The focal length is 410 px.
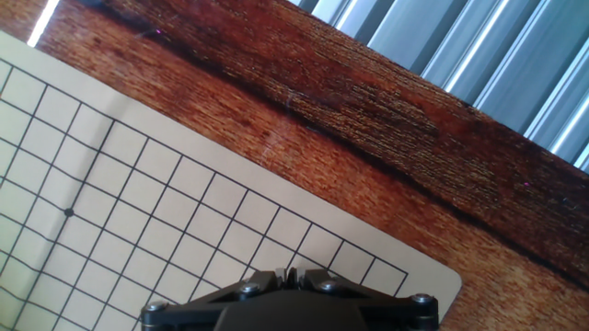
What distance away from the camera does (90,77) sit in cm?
26.2

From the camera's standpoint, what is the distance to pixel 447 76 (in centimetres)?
26.4

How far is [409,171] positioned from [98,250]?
0.209 metres

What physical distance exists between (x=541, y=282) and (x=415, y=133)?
131 millimetres

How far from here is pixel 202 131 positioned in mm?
266

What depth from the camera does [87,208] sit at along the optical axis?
0.887ft

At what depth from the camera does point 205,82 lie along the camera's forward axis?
0.263 metres

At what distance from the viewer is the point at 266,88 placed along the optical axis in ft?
0.864

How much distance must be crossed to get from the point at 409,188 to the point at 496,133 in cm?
6.5

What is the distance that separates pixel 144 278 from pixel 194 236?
1.70 inches

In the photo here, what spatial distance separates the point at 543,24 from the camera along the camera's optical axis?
0.855 ft

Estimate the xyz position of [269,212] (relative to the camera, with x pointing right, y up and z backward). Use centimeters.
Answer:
(-1.8, -3.4, -27.1)

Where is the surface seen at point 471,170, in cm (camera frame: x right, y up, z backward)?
(11.2, -0.6, -26.9)

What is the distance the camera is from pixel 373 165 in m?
0.268

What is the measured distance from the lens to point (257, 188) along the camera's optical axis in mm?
270

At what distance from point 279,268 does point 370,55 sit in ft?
0.489

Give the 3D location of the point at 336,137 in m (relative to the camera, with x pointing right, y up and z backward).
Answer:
(0.025, 0.015, -0.267)

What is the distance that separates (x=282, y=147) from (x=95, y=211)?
12.8 centimetres
